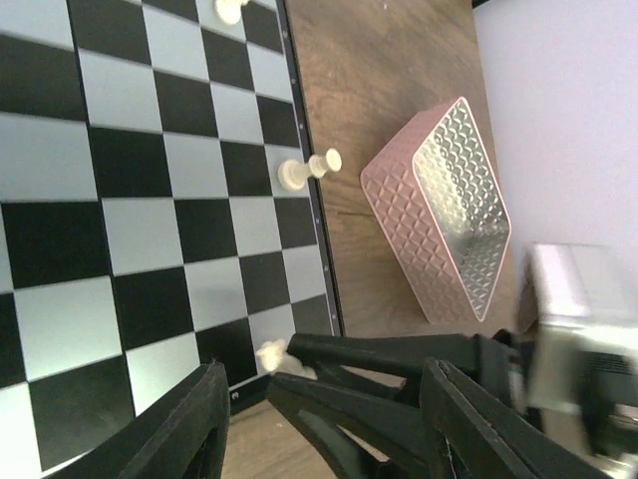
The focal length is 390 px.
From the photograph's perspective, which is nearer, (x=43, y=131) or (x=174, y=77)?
(x=43, y=131)

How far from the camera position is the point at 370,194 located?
0.33 metres

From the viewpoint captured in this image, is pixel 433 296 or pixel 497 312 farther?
pixel 497 312

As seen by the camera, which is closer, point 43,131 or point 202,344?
point 43,131

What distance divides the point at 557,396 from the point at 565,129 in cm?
63.9

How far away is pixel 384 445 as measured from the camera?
13.4 centimetres

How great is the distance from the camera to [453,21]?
1.886 feet

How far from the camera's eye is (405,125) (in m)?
0.40

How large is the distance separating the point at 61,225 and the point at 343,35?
11.48 inches

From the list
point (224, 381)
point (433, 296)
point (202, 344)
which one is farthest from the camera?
point (433, 296)

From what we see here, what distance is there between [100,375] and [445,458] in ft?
0.43

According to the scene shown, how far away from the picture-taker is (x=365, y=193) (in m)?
0.33

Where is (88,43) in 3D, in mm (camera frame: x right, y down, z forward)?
(-100, -85, 164)

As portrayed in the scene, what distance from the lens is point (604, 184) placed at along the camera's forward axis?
0.58 meters

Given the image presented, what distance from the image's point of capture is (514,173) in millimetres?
661

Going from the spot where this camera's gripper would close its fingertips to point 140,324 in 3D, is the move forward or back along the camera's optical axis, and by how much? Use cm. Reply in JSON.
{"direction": "forward", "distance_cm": 6.9}

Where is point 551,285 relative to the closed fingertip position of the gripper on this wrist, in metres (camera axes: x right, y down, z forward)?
(0.066, -0.022, 0.018)

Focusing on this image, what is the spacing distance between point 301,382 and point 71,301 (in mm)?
93

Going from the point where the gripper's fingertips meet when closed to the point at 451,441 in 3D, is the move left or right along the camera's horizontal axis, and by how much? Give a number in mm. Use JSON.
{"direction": "right", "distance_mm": 26}

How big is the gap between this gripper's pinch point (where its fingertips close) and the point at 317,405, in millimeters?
59

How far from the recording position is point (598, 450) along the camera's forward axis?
10.6 cm

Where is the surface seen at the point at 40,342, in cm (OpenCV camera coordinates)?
(-10.1, 3.5, 13.7)

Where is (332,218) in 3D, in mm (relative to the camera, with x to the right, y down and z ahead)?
(7, -19, 297)

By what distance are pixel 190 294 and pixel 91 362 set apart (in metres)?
0.05

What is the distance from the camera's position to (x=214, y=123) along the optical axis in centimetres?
20.7

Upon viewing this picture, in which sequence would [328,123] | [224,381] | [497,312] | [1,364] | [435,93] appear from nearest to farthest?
[224,381] → [1,364] → [328,123] → [435,93] → [497,312]

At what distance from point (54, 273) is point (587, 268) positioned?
0.18 m
